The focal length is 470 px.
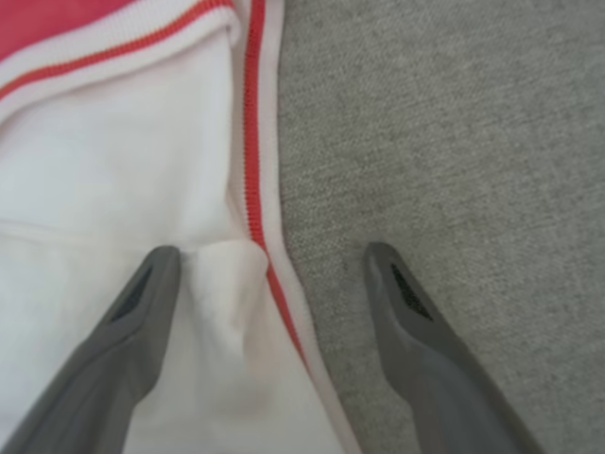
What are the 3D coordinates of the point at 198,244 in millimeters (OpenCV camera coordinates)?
(-24, 4, 103)

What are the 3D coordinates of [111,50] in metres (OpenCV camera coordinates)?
(-0.045, -0.041, 0.108)

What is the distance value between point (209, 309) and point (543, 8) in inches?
3.88

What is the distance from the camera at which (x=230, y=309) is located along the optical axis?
9.6cm

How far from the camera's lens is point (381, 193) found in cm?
10.6

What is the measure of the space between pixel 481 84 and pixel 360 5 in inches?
1.33

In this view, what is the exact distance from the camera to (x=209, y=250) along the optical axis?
10.0 centimetres

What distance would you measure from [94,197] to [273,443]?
0.069 meters

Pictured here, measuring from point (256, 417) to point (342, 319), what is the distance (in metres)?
0.029

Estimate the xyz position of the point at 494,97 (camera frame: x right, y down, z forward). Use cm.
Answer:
(4.2, -2.8, 10.5)

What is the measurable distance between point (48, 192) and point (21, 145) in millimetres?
15

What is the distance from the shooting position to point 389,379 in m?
0.090

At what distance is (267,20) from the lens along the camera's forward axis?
0.110m

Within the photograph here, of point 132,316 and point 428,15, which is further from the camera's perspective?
point 428,15

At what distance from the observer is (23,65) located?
11.0 centimetres

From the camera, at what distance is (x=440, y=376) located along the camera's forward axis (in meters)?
0.074

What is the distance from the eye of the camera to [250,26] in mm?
110

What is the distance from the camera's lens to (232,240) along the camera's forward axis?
102 millimetres

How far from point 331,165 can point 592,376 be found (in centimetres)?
7.1

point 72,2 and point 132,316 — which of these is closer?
point 132,316
